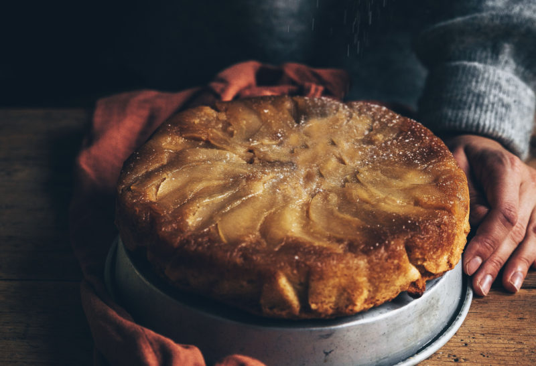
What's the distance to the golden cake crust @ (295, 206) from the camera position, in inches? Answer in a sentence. The camera is separated from the golden cake crust @ (295, 206) by 20 in.
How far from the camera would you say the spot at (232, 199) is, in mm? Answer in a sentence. The camera is separated from the spot at (232, 199) by 515 mm.
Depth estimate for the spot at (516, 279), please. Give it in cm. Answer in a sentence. The spot at (516, 279) has a depth from the camera of 57 cm.
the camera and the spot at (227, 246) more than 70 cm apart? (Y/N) N
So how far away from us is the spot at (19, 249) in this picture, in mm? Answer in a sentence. Seen from the camera, the spot at (19, 249) lies at a depth of 618 mm.
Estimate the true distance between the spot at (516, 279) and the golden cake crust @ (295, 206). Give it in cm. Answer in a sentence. The real-world distance between the spot at (516, 279) and the golden cake crust @ (295, 206) is approximately 18 cm.
